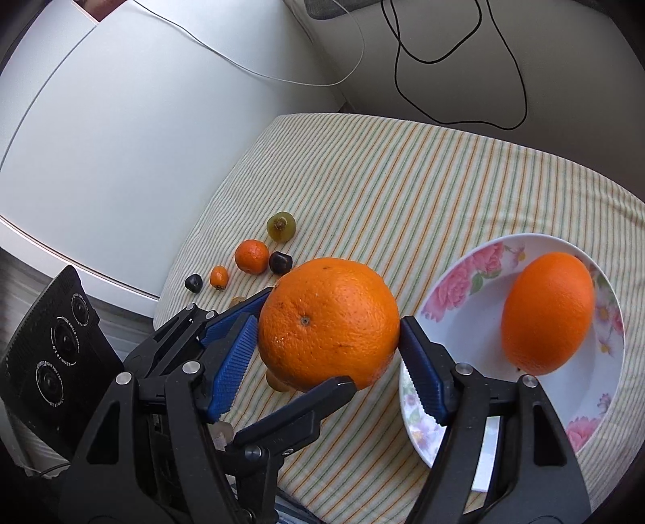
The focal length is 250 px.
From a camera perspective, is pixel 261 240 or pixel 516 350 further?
pixel 261 240

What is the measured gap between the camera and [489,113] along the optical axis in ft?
1.092

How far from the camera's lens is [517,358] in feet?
0.335

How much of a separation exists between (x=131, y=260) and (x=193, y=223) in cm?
13.5

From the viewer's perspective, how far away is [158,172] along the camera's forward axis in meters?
0.318

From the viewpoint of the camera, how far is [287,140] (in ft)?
1.186

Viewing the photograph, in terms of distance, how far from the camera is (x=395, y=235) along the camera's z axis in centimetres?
21.6

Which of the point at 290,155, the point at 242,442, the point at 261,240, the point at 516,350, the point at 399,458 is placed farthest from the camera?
the point at 290,155

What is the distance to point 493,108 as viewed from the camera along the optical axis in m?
0.316

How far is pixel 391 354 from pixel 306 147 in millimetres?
302

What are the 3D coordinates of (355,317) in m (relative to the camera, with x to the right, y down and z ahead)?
(0.013, 0.025, 0.099)

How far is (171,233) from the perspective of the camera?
1.230 feet

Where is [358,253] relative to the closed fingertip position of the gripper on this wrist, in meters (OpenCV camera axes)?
(0.030, -0.038, 0.097)

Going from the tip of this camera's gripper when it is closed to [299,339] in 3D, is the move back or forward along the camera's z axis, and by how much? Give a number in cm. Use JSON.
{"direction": "back", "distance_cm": 2.9}

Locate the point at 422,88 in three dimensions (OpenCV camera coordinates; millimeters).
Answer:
(191, -326, 377)

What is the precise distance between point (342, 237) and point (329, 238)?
0.014m

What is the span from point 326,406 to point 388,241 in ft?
0.528

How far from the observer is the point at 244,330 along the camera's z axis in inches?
3.92

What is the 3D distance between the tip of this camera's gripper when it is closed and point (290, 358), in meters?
0.034

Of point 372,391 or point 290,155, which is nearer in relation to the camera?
point 372,391

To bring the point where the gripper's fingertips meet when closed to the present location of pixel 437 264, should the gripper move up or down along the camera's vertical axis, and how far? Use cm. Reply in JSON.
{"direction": "up", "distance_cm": 2.9}

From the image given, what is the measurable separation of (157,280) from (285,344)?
0.398 metres

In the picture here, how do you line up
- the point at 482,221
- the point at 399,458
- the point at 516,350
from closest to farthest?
the point at 516,350, the point at 399,458, the point at 482,221

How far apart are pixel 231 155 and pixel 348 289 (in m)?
0.403

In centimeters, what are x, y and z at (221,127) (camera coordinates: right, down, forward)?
(-18.1, -22.4, 36.9)

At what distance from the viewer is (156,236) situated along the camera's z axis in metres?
0.354
